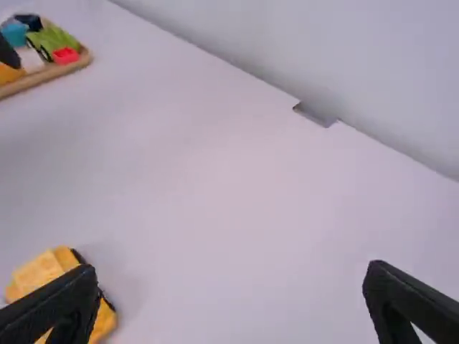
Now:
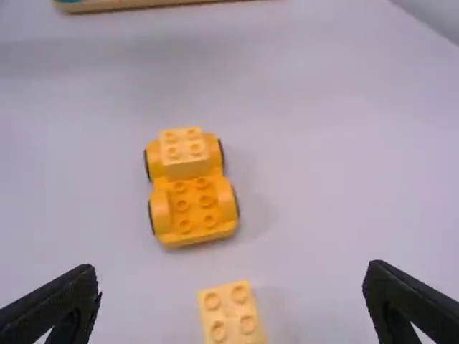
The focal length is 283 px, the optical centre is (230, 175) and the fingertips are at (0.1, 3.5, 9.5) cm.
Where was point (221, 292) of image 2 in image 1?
out of view
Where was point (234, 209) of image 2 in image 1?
[107, 307]
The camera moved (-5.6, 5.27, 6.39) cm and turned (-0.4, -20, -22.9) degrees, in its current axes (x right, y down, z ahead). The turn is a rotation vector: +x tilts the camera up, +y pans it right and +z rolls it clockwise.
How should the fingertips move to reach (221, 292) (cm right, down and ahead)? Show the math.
Match in image 1: out of view, so can't triangulate
Estimated depth: about 16.2 cm
Right of the camera = (x - centre x) * depth / focal length = (221 - 230) * 16.2 / 283 = -0.5 cm
Down from the camera = (y - centre y) * depth / focal length = (292 - 175) * 16.2 / 283 = 6.7 cm
Offset = (right, down, depth) - fingertips = (-0.5, 6.7, 16.2) - (0.1, 3.5, 9.5) = (-0.6, 3.2, 6.7) cm
Between the fingers? no
